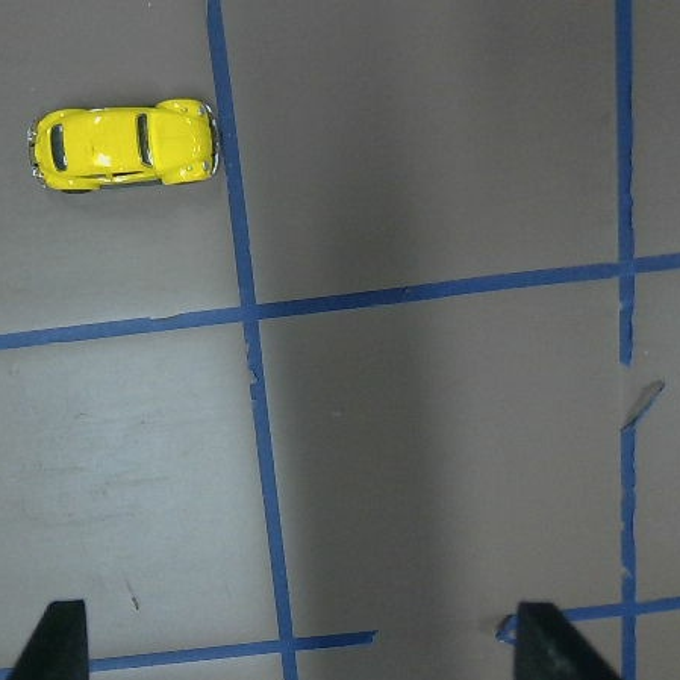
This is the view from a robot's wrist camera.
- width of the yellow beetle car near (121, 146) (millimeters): 43
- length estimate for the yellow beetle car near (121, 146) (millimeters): 111
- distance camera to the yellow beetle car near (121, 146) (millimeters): 408
